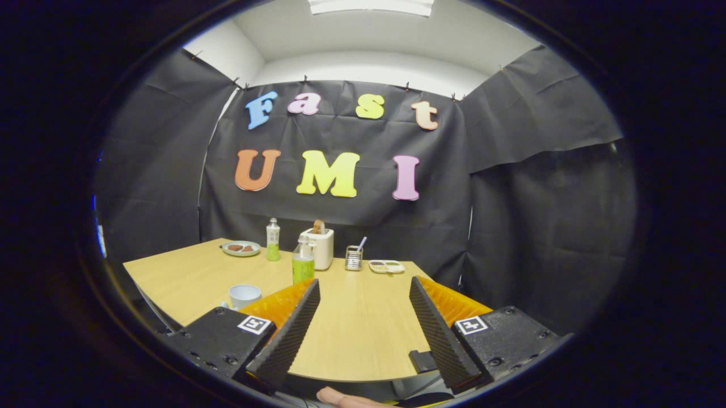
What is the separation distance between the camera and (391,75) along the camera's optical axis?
1.060 meters

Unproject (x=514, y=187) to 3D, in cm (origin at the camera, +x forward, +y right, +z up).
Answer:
(72.5, 76.8, 12.0)

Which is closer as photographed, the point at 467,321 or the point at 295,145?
the point at 467,321

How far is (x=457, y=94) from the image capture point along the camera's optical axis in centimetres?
108.8

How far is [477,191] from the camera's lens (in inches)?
39.45

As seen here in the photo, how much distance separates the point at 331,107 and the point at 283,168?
56.5 cm

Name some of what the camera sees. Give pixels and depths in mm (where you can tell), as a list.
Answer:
- light wood table [351, 334]: 317 mm
- flat divided tray [386, 266]: 802 mm
- little wire holder [353, 257]

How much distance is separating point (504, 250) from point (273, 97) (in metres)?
1.922

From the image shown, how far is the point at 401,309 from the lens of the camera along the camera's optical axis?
44.3 centimetres

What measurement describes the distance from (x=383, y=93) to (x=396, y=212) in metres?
0.976

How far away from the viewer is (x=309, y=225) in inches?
40.43

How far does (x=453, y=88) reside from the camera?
1.091 m

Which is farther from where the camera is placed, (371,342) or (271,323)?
(371,342)

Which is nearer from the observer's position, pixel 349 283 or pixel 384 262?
pixel 349 283

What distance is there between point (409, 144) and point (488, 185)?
0.574 metres

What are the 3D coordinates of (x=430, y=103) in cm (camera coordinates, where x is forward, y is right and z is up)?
(107.8, 45.8, 88.4)

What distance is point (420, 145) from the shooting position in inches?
41.97

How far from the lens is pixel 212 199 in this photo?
937 mm
